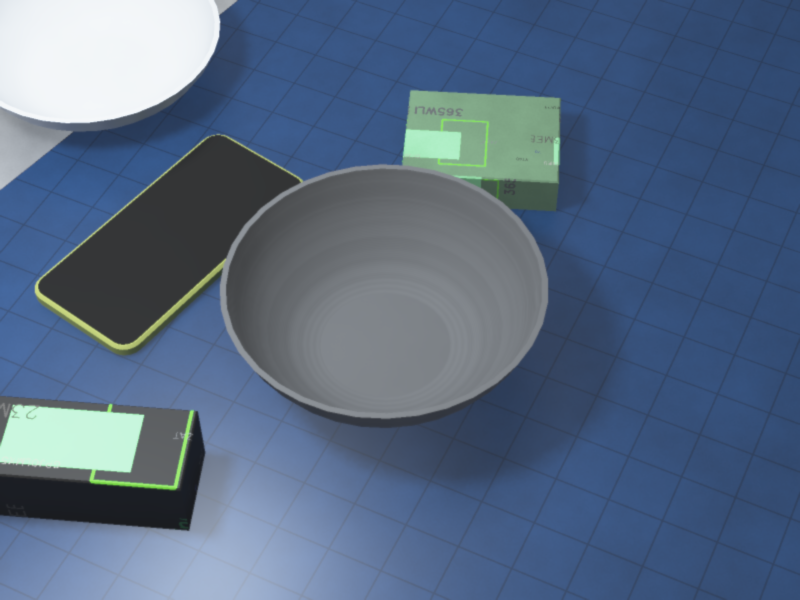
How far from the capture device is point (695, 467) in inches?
31.31

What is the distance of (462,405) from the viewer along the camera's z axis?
76.2cm

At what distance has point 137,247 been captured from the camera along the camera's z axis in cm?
87.8

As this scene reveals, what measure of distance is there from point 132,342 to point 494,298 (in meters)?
0.19

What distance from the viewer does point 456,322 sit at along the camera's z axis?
0.85 meters

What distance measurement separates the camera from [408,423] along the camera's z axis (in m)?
0.76

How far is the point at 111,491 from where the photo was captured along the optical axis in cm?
75.1

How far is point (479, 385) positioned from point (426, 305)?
7.3 centimetres

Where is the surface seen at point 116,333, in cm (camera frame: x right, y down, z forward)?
(-15.0, 1.8, 84.0)

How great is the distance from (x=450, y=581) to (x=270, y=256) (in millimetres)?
201

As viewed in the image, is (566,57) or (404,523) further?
(566,57)

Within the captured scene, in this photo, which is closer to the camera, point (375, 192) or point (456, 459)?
point (456, 459)

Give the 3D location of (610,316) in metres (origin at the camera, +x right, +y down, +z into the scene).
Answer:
(0.113, 0.009, 0.856)

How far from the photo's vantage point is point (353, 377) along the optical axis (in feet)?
2.71

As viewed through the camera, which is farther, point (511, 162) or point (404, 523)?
point (511, 162)

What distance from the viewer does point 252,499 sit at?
0.79m

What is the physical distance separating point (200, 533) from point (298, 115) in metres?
0.29
